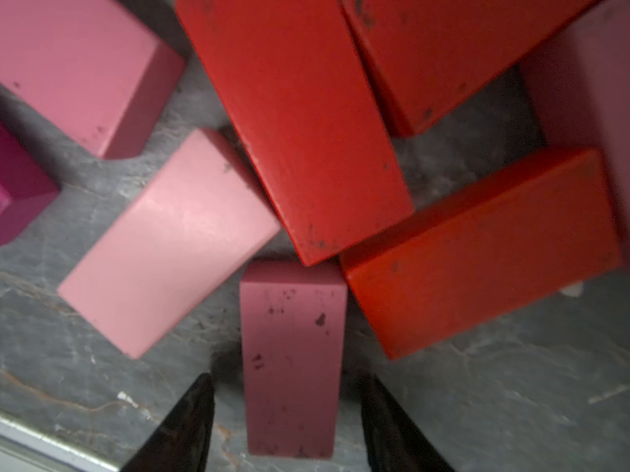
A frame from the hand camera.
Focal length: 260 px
(1) Is the magenta block at (602, 76) at a distance of less than 7 centimetres from the tips of the gripper fingers? Yes or no?
Solution: no
(2) Does the light pink block at (198, 222) lie closer than 4 centimetres to the tips of the claw? Yes or no?
Solution: no
